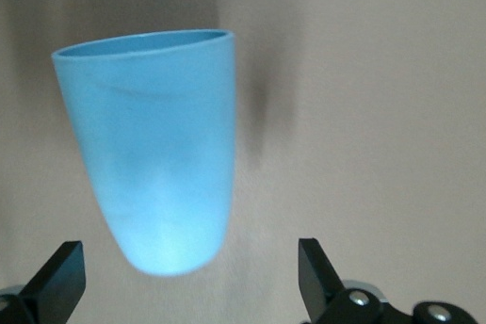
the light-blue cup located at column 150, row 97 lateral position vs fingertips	1.2 cm left
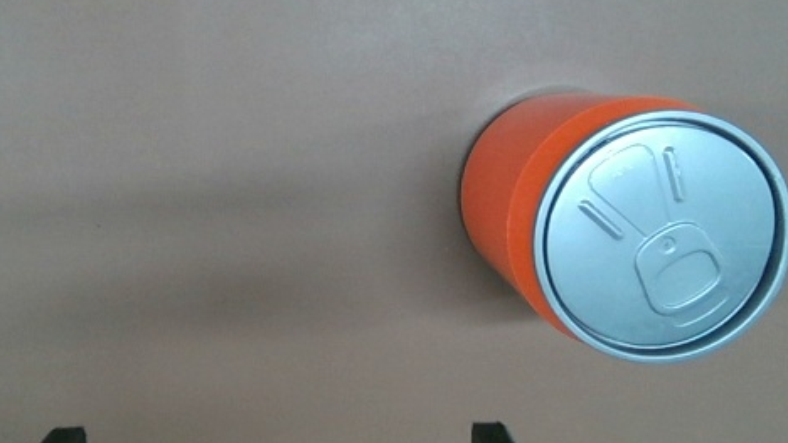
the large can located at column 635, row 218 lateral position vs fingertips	21.1 cm right
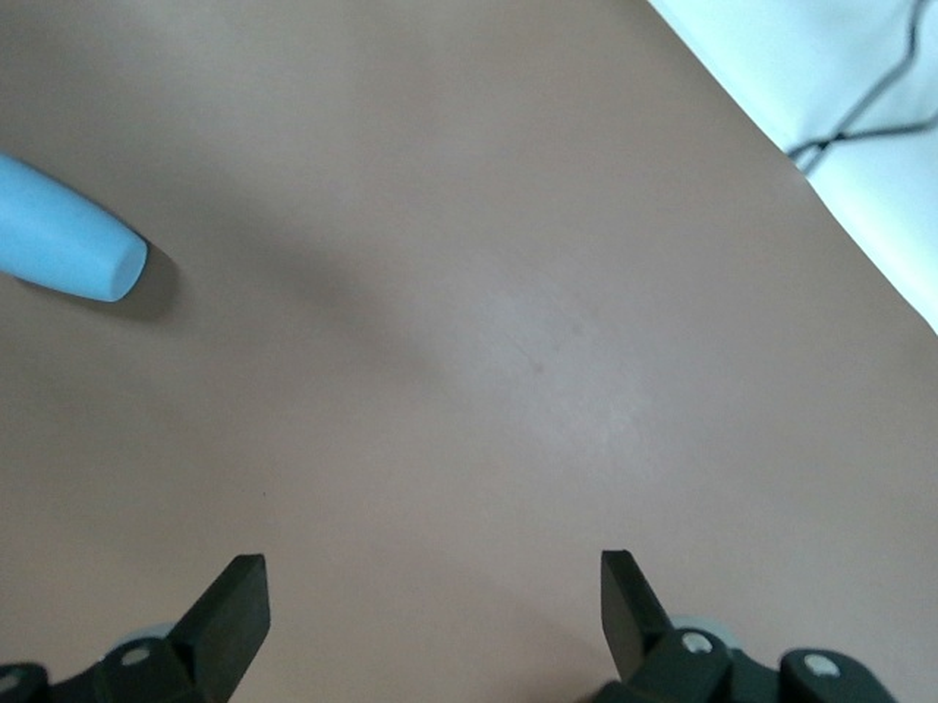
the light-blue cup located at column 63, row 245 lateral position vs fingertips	27.2 cm left
